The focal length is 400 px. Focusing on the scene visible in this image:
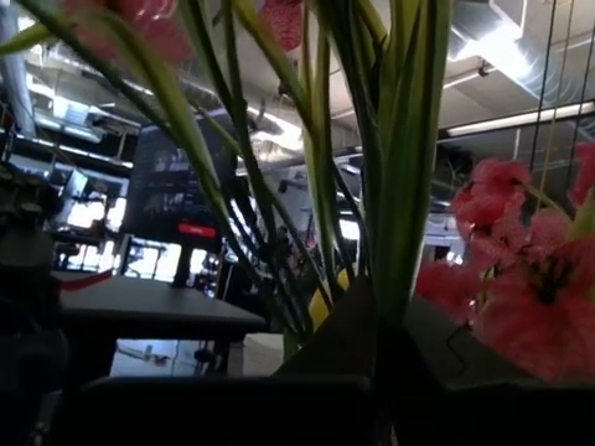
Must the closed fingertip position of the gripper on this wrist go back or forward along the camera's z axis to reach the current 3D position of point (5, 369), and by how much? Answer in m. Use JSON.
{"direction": "forward", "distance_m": 0.121}

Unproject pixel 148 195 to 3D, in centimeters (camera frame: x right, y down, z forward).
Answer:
(-43.3, -8.1, 123.0)

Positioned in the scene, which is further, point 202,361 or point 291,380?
point 202,361

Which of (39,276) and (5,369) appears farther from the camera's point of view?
(39,276)

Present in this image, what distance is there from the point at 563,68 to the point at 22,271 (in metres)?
3.34

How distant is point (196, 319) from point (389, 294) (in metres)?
0.90

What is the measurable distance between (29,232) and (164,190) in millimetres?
898

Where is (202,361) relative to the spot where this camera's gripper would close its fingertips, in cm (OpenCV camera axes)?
(-31.2, 40.9, 117.0)

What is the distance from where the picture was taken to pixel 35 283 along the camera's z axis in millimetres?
267

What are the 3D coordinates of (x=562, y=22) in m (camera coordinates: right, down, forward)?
(1.759, -1.336, 2.495)

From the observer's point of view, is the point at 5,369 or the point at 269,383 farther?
the point at 5,369

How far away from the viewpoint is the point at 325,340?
6.9 cm

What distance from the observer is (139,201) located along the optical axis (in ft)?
4.16

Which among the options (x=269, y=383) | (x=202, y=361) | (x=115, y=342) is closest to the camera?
(x=269, y=383)

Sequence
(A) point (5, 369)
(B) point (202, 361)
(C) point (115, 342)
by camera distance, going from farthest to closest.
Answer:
(B) point (202, 361)
(C) point (115, 342)
(A) point (5, 369)

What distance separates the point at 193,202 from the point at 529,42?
2.52 meters

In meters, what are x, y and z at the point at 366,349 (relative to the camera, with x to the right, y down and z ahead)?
(0.011, 0.021, 0.065)

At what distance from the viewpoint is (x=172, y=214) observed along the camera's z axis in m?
1.10

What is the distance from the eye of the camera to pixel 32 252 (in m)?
0.27

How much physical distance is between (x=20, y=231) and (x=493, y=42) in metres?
2.74

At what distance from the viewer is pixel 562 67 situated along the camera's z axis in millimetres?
2654

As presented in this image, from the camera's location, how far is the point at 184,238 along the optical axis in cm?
103.4

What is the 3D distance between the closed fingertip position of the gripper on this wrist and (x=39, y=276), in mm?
244

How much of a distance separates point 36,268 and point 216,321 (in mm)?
724

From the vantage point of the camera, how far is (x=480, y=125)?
2.86 metres

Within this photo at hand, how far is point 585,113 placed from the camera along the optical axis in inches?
87.05
